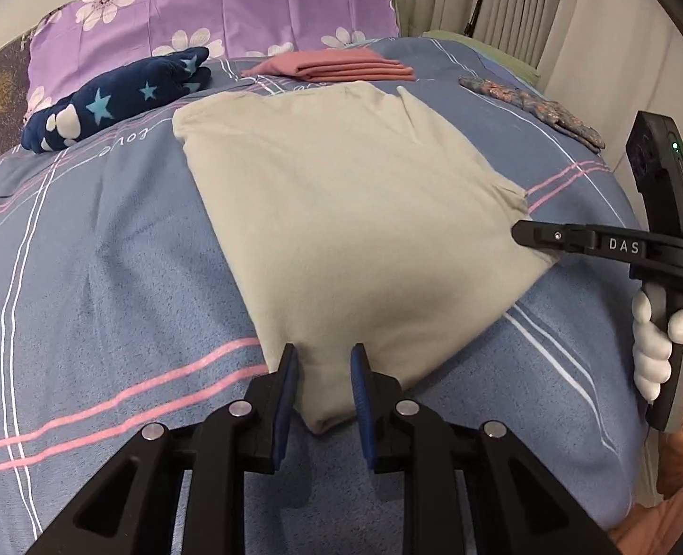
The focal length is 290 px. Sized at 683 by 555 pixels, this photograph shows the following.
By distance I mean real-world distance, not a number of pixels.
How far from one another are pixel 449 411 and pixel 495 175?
0.187 meters

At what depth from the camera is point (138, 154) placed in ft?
0.674

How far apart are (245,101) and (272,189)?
0.512 ft

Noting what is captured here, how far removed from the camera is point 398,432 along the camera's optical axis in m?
0.073

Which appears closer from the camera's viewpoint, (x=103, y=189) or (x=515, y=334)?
(x=515, y=334)

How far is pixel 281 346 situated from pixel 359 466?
0.194ft

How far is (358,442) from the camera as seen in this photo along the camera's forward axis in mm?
99

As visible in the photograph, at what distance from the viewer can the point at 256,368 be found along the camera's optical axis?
112 mm

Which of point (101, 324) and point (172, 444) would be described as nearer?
point (172, 444)

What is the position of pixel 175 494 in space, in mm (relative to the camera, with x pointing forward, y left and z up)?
(53, 44, -59)

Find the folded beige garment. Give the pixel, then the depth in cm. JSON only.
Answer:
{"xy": [352, 200], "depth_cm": 17.3}

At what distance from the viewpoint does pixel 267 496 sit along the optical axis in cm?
8.2

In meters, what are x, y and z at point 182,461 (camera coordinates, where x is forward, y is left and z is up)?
(0.061, 0.044, -0.052)

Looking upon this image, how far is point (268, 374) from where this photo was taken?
0.311ft

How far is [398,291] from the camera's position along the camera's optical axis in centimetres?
13.9

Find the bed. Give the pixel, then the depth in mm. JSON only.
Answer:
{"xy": [92, 266], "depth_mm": 130}

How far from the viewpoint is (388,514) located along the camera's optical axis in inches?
3.21

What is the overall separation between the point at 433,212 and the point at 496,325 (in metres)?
0.079

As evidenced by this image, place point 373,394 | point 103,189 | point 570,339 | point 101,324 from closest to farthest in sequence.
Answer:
point 373,394, point 101,324, point 570,339, point 103,189
